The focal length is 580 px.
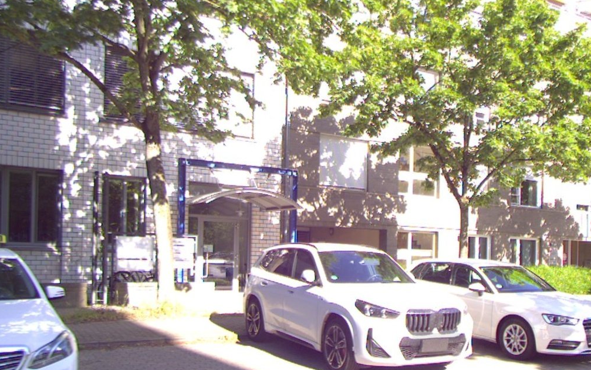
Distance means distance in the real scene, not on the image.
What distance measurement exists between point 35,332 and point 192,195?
11154mm

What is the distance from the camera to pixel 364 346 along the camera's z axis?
6734mm

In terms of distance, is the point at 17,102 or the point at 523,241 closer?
the point at 17,102

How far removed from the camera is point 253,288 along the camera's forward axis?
9439mm

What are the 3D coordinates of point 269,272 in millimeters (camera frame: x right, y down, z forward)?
(-418, 1332, 9045)

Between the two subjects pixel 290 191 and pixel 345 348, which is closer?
pixel 345 348

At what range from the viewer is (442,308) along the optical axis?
22.7ft

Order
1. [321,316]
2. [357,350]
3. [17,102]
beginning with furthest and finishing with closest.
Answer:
[17,102]
[321,316]
[357,350]

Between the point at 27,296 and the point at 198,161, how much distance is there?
10836mm

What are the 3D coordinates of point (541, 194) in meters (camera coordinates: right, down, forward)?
(11.00, 0.40, 25.51)

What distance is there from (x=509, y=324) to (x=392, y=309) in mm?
2700

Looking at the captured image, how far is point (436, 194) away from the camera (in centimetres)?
2249

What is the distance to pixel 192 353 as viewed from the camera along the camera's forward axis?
25.9ft

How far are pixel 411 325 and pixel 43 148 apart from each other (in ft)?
41.1

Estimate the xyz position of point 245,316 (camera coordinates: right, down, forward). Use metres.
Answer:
(-0.85, 2.14, 9.63)

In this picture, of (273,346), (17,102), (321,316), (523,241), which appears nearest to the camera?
(321,316)

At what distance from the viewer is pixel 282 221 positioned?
18.9 meters

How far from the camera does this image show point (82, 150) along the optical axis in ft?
54.0

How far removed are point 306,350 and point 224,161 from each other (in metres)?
9.21

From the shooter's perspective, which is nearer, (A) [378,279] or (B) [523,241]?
(A) [378,279]

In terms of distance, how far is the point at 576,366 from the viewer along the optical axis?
7666mm

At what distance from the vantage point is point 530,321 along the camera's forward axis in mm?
8124

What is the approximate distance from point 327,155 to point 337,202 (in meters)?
1.61
